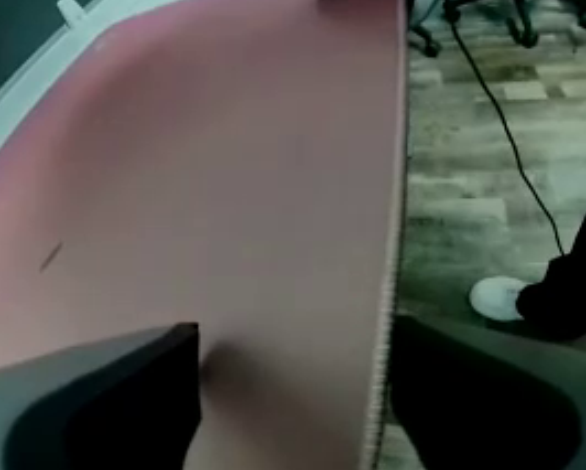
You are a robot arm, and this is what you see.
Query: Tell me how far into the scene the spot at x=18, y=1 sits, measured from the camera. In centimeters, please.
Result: About 36.6 centimeters.
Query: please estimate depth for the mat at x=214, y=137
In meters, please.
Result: Roughly 0.133 meters from the viewpoint.
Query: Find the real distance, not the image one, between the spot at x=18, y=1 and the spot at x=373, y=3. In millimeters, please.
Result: Approximately 604 millimeters.
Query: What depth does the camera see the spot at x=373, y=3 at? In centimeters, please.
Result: 13.9 centimeters.
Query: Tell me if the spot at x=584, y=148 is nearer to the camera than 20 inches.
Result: No.
